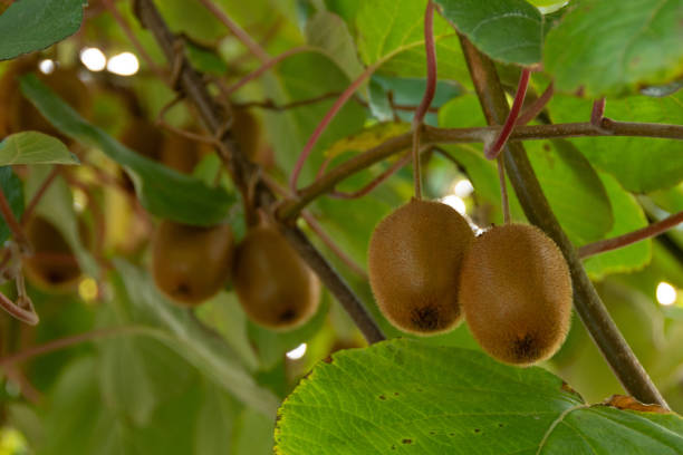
Figure out whether the large green leaf at 142,168 or the brown fuzzy kiwi at 517,293 is nearer the camera.
Answer:
The brown fuzzy kiwi.
Between pixel 181,248 and pixel 682,356, which is at greater depth?
Answer:
Pixel 682,356.
What is the depth value of pixel 435,284 (cm)?
Answer:
54.8 cm.
Let me know the depth of pixel 287,219. Report lengths in cm.
Answer:
67.0 cm.
How far do you reckon the large green leaf at 142,168 is from pixel 181,248 (cm)?
Answer:
5.7 cm.
